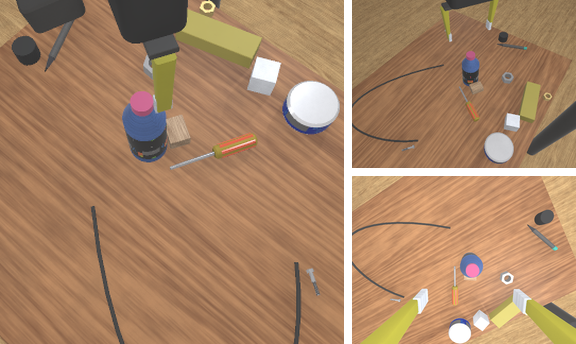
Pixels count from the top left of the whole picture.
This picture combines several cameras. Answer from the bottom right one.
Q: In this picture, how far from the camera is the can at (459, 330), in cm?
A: 36.5 cm
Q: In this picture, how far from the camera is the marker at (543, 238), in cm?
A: 33.3 cm
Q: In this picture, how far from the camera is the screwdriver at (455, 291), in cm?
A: 35.5 cm
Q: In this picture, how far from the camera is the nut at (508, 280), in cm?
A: 35.9 cm
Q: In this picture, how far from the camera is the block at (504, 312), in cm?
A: 35.6 cm
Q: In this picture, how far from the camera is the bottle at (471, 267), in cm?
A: 21.7 cm
